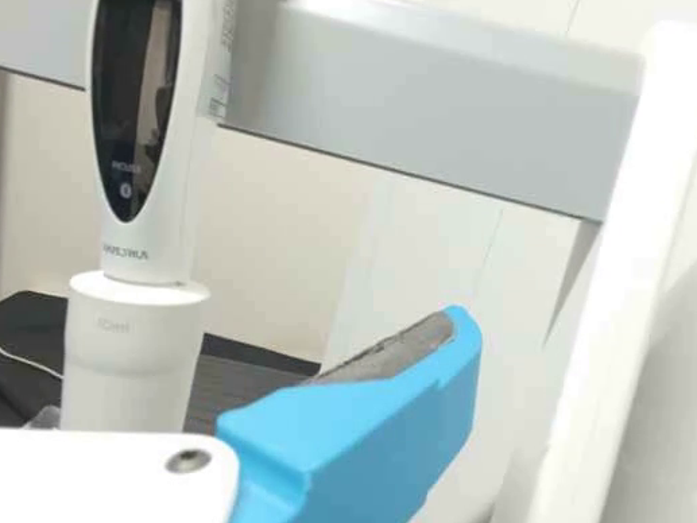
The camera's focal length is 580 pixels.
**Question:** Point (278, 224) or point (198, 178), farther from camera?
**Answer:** point (278, 224)

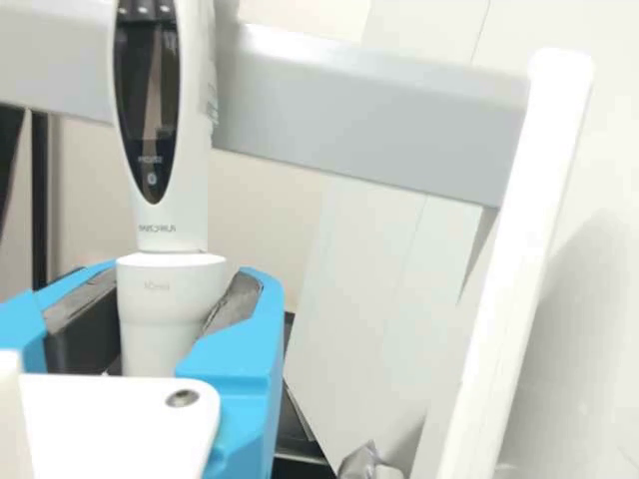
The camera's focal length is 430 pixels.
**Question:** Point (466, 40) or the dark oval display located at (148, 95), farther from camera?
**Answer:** point (466, 40)

